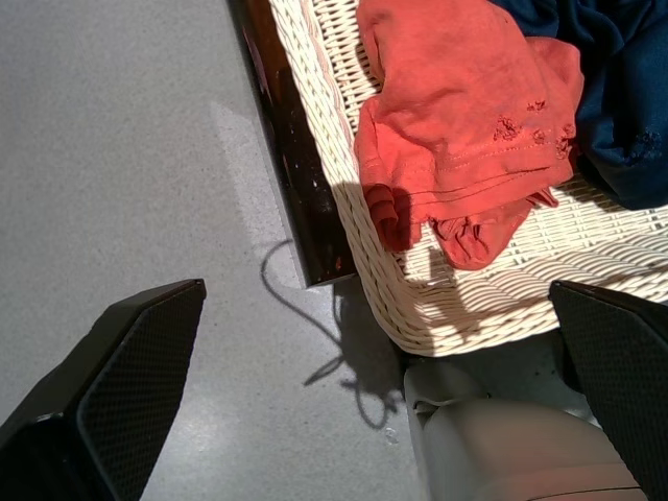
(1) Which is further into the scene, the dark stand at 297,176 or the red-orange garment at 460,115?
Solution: When the dark stand at 297,176 and the red-orange garment at 460,115 are compared by camera distance, the farther is the dark stand.
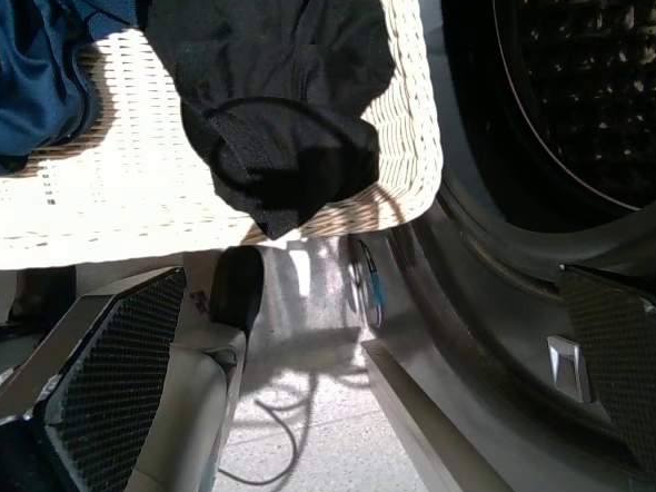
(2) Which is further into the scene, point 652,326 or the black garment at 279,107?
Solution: When point 652,326 and the black garment at 279,107 are compared by camera distance, the farther is the black garment at 279,107.
